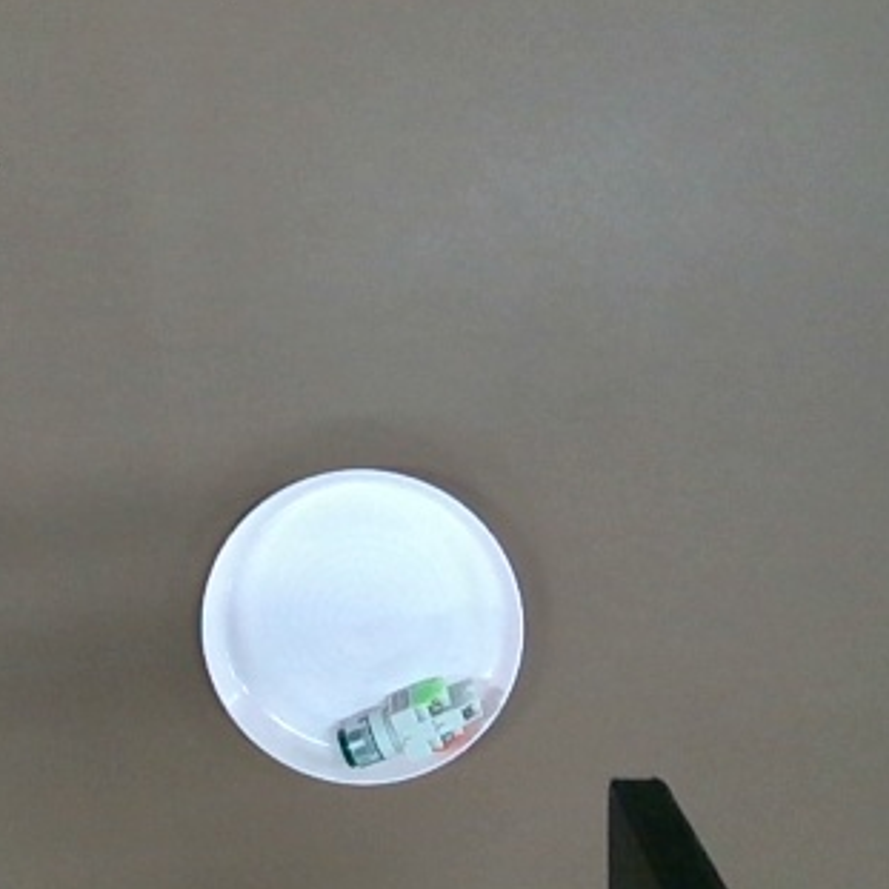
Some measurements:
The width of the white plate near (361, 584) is 18.3cm.
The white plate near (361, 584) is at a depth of 64.2cm.
